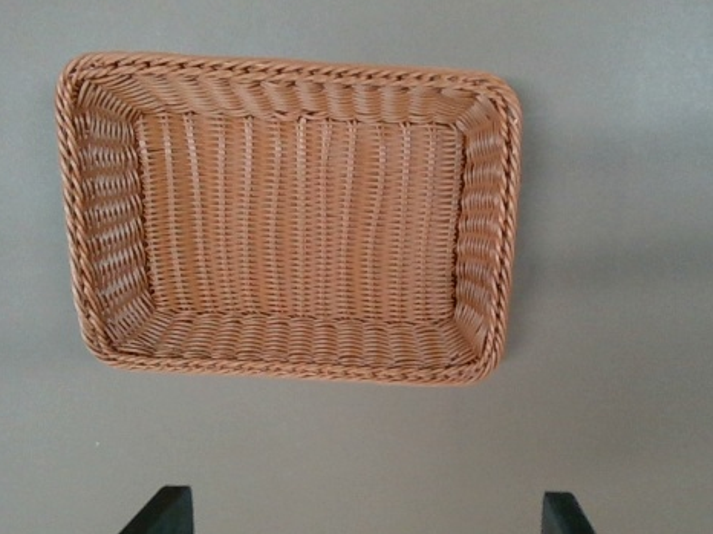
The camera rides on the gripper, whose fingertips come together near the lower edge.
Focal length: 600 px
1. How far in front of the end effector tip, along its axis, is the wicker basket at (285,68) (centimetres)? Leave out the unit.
28.7
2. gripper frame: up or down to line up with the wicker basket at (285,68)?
up
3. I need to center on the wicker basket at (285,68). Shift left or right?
left
